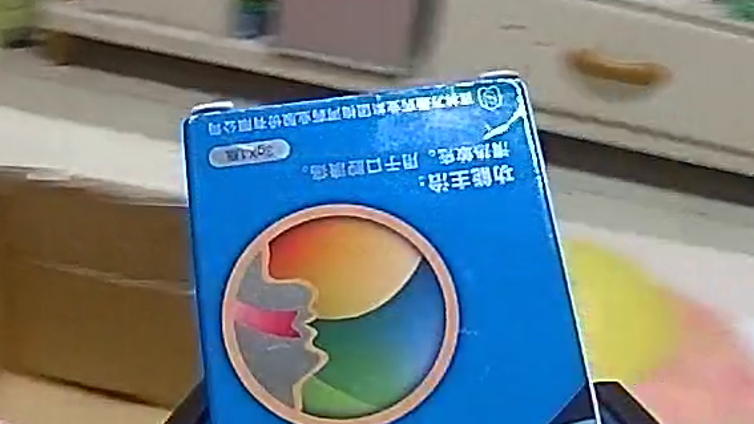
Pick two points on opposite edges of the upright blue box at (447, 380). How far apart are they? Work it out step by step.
Actual size ~ 4.6 cm
Endpoints: (210, 412), (583, 363)
Size in pixels = sqrt((583 - 210)**2 + (412 - 363)**2) = 376 px
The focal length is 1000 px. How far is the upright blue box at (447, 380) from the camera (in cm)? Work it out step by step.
Distance from the camera = focal length * actual size / size in pixels = 1000 * 4.6 / 376 = 12.2 cm
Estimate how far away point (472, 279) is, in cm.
12.6
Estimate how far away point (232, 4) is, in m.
1.421
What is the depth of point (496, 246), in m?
0.128
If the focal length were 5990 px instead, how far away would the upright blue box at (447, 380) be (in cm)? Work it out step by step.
Distance from the camera = focal length * actual size / size in pixels = 5990 * 4.6 / 376 = 73.3 cm
